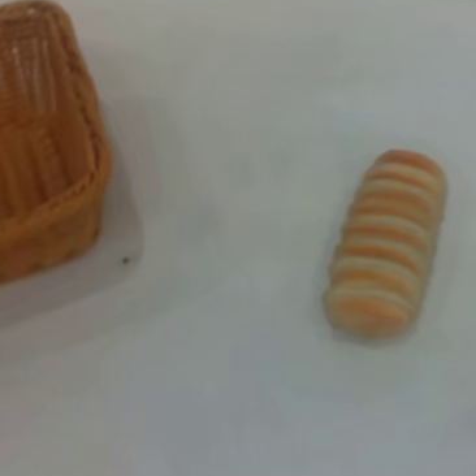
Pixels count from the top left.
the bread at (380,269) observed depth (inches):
20
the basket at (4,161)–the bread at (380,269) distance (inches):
12
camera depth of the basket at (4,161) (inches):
23
